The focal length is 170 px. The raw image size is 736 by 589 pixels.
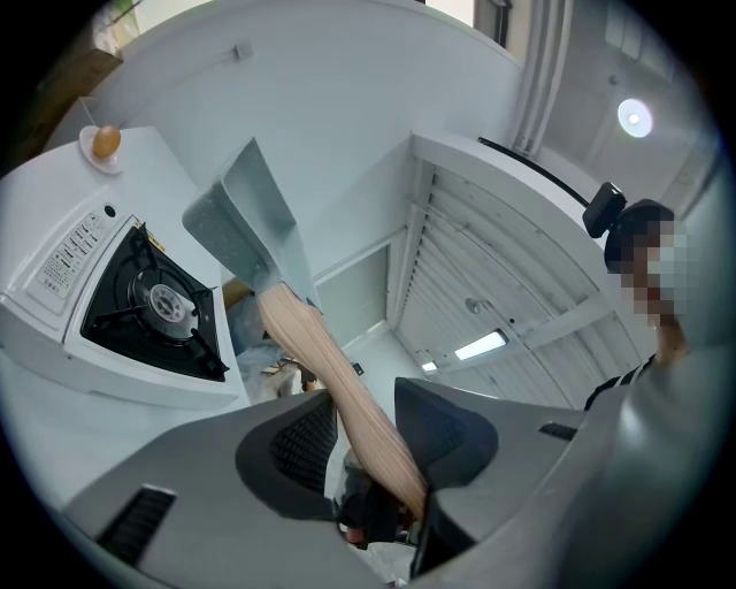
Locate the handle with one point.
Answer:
(335, 379)

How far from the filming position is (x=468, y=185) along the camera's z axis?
1.31 metres

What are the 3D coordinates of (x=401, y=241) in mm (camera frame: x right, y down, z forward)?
(475, -742, 2342)

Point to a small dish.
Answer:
(89,148)

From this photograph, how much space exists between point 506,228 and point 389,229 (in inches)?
48.49

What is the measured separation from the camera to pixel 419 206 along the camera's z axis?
1.76 meters

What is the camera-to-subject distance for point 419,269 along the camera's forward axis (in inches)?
112.16

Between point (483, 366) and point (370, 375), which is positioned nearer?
point (483, 366)

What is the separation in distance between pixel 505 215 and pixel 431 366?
12.595 ft

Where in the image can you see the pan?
(248,224)

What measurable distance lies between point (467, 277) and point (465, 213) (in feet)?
2.62

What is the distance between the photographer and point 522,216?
1.04 m

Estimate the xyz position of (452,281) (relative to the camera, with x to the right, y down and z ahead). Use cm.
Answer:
(117.0, -17.6, 225.9)

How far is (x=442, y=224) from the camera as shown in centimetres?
187.1

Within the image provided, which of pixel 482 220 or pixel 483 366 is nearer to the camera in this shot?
pixel 482 220

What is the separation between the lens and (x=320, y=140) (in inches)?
34.65

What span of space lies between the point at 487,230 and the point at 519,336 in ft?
4.11

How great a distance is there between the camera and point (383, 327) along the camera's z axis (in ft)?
16.92

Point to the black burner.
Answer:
[155, 305]

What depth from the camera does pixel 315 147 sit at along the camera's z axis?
90.1cm

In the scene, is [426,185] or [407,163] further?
[426,185]
